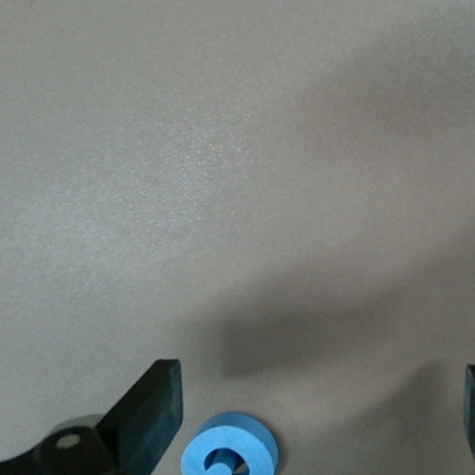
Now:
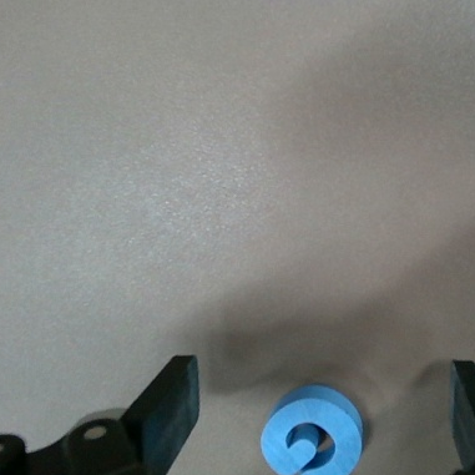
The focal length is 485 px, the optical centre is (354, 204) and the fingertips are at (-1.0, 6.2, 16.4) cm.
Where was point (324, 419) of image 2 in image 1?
[239, 446]
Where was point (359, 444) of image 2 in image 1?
[272, 469]
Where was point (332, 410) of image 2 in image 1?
[247, 438]
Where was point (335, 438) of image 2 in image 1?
[250, 463]
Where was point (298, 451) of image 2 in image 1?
[214, 474]
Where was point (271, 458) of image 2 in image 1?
out of view
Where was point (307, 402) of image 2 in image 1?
[224, 429]
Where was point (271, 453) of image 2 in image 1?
[189, 474]
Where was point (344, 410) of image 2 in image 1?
[259, 438]
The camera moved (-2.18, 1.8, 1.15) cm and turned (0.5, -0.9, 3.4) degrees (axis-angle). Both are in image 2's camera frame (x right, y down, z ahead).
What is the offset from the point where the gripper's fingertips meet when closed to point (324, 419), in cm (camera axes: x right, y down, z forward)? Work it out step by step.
Same point in image 1: (239, 446)
Lens distortion: small
Without the rotation = (239, 446) rotated by (-0.5, 0.9, -3.4) degrees = (261, 457)
Disparity in x = 261 - 324 = -63 px
Pixels from centre = 261 - 354 = -93 px
Depth = (focal length * move right - pixels from centre * move ahead) / disparity = (485 * (-2.18) - (-93) * 1.15) / (-63) = (-1057.3 - (-106.95)) / (-63) = -950.35 / (-63) = 15.1 cm
Right of the camera = (x - centre x) * depth / focal length = (324 - 354) * 15.1 / 485 = -0.9 cm
Down from the camera = (y - centre y) * depth / focal length = (419 - 204) * 15.1 / 485 = 6.7 cm
Offset = (right, down, depth) - fingertips = (-0.9, 6.7, 15.1) - (-1.0, 6.2, 16.4) = (0.1, 0.5, -1.3) cm
Between the fingers? yes
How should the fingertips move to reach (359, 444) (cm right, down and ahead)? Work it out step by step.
Same point in image 1: (272, 469)
Lens distortion: small
Without the rotation = (272, 469) rotated by (-0.5, 0.9, -3.4) degrees = (295, 478)
Disparity in x = 295 - 359 = -64 px
Pixels from centre = 295 - 354 = -59 px
Depth = (focal length * move right - pixels from centre * move ahead) / disparity = (485 * (-2.18) - (-59) * 1.15) / (-64) = (-1057.3 - (-67.85)) / (-64) = -989.45 / (-64) = 15.5 cm
Right of the camera = (x - centre x) * depth / focal length = (359 - 354) * 15.5 / 485 = 0.2 cm
Down from the camera = (y - centre y) * depth / focal length = (444 - 204) * 15.5 / 485 = 7.7 cm
Offset = (right, down, depth) - fingertips = (0.2, 7.7, 15.5) - (-1.0, 6.2, 16.4) = (1.2, 1.5, -0.9) cm
Between the fingers? maybe
